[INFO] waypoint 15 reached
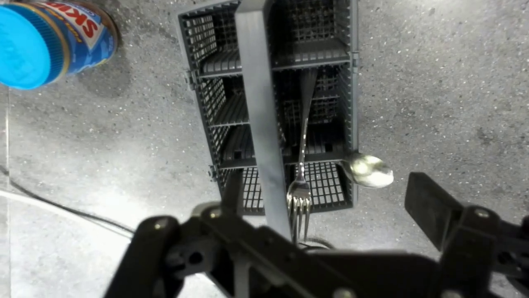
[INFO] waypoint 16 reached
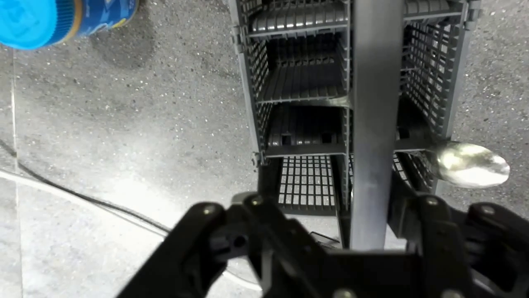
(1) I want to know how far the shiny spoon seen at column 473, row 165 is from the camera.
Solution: About 21.0 cm.
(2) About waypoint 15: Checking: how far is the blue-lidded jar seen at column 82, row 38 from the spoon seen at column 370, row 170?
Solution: I'd say 32.0 cm.
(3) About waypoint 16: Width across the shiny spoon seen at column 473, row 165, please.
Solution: 3.2 cm wide.
